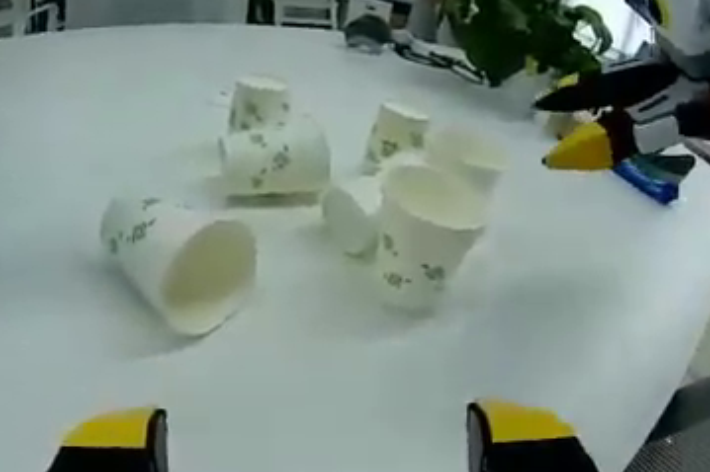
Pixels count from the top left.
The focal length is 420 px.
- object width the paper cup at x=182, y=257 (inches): 2.4
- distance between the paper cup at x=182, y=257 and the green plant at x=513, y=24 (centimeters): 72.6
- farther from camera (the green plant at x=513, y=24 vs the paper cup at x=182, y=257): green plant
